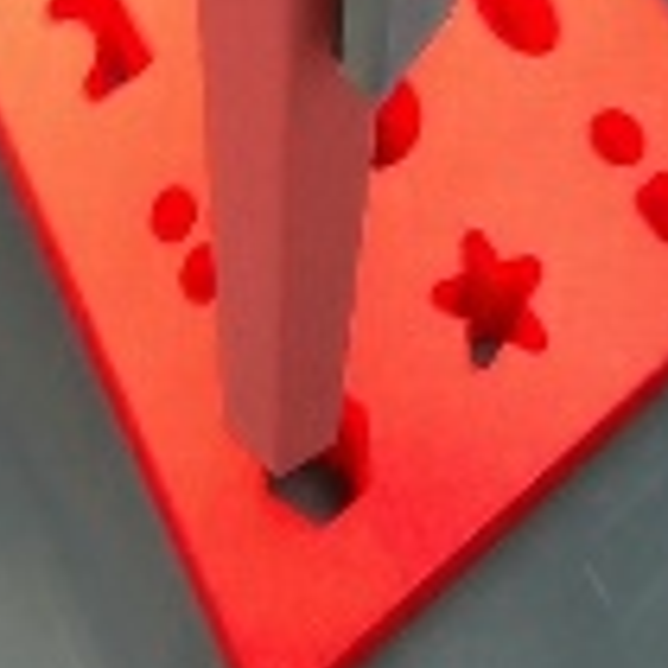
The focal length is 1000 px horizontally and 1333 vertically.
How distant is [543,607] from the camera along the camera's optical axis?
1.164 ft

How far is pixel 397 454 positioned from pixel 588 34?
145 millimetres

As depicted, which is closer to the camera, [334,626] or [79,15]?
[334,626]

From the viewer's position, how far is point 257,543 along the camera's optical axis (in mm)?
300

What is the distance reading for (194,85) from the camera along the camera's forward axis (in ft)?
1.143

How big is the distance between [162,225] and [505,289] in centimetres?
11.9

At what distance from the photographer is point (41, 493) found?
349 millimetres

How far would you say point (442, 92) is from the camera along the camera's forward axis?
357mm

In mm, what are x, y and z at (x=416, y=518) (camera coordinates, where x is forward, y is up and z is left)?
(308, -40, -24)

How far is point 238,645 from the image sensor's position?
0.292 meters

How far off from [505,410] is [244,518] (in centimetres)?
8.5

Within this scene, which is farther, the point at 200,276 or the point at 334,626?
the point at 200,276

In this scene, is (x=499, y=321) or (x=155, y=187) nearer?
(x=155, y=187)

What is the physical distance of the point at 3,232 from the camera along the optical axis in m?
0.378

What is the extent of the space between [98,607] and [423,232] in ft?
0.473

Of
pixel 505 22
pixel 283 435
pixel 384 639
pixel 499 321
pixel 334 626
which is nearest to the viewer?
pixel 283 435

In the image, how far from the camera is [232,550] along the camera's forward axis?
29.9 cm

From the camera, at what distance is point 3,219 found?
1.246 feet

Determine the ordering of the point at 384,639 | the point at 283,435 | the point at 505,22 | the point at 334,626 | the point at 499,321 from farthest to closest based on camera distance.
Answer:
the point at 505,22 → the point at 499,321 → the point at 384,639 → the point at 334,626 → the point at 283,435

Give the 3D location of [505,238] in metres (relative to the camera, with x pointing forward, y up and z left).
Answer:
(0.340, 0.025, -0.057)

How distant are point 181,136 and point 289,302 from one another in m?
0.162

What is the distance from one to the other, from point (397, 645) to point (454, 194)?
0.115 metres

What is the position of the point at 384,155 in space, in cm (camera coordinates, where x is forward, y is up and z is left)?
(39.0, 5.3, -2.0)
